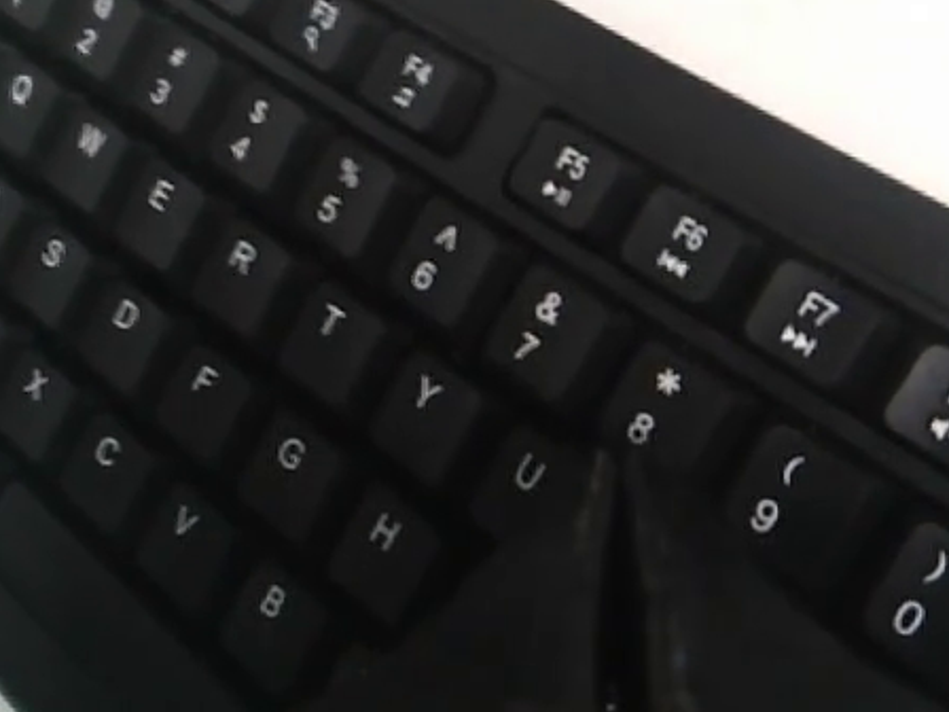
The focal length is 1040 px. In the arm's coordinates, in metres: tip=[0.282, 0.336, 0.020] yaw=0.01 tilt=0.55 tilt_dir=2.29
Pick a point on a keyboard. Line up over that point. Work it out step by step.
Keyboard: at (325, 236)
Going straight down, the gripper lands at: (645, 561)
Error right in the picture ≈ -0.051 m
Error up in the picture ≈ 0.042 m
Picture right, in the arm's axes = (cos(yaw), sin(yaw)) = (cos(0.01), sin(0.01)) = (1.000, 0.010)
Picture up, in the arm's axes = (-sin(yaw), cos(yaw)) = (-0.010, 1.000)
Move = error right · picture right + error up · picture up = -0.051 · (1.000, 0.010) + 0.042 · (-0.010, 1.000) = (-0.051, 0.041) m
New position = tip + move = (0.282, 0.336) + (-0.051, 0.041) = (0.231, 0.377) m
Distance to move = √((-0.051)² + 0.041²) = 0.065 m
Lined up already (within 0.02 m)? 0.065 ≥ 0.02, so no
